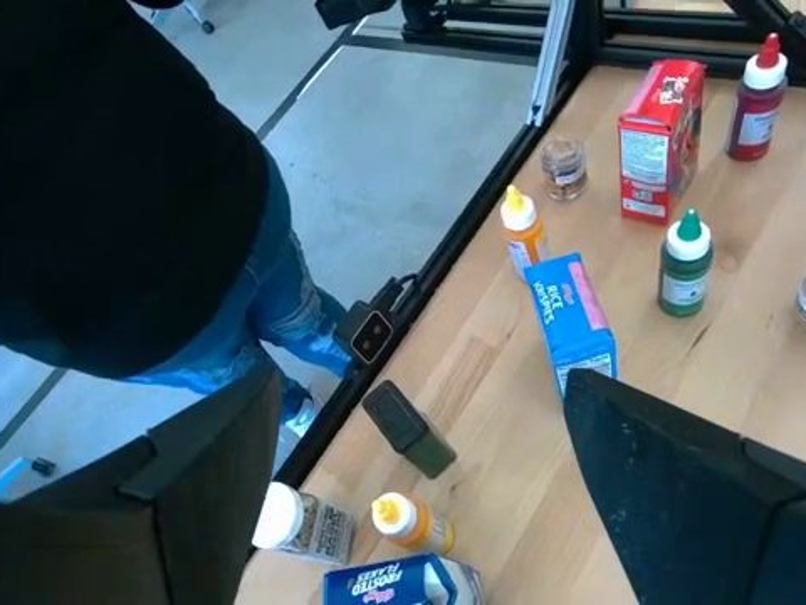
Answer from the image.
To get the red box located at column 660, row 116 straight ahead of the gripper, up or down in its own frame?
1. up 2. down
1

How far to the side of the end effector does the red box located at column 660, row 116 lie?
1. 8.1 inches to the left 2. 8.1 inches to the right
2

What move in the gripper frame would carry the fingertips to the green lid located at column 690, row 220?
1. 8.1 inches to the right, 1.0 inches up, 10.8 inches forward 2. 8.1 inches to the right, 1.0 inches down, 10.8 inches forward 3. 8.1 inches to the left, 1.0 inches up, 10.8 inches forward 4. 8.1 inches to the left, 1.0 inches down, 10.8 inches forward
2

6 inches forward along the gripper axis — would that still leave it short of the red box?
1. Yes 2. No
1

